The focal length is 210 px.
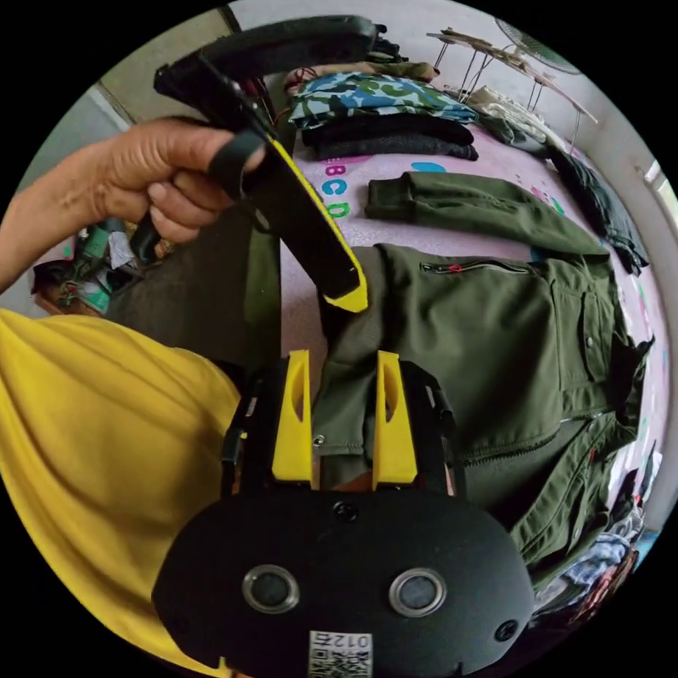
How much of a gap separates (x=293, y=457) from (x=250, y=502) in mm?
22

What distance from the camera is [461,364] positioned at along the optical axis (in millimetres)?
181

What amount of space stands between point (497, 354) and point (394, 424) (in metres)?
0.183

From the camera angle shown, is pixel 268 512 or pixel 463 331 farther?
pixel 463 331

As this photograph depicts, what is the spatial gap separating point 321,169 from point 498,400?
0.430 meters

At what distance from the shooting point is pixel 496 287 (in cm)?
19.3

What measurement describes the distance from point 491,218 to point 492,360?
184 mm

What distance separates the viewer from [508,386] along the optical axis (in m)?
0.166

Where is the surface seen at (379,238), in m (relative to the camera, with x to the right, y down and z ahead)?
(0.052, -0.130, 0.246)

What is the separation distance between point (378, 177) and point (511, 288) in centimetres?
26.1

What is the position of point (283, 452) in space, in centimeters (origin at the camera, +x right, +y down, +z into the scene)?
(-1.9, 3.9, 6.3)

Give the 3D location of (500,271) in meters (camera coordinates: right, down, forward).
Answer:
(0.194, -0.084, 0.197)

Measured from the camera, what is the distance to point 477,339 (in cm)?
18.6

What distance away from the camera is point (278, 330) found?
251 mm

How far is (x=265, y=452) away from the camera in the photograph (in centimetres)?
6.2

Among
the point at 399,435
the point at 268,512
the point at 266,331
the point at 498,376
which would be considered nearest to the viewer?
the point at 268,512

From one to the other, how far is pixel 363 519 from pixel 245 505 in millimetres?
32

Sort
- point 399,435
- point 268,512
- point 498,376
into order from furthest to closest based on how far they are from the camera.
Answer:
point 498,376 → point 399,435 → point 268,512

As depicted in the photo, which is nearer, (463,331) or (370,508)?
(370,508)

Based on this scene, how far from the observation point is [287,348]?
0.232 metres

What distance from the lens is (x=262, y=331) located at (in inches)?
10.16

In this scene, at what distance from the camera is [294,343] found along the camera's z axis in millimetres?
231

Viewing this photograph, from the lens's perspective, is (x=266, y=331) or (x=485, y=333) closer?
(x=485, y=333)
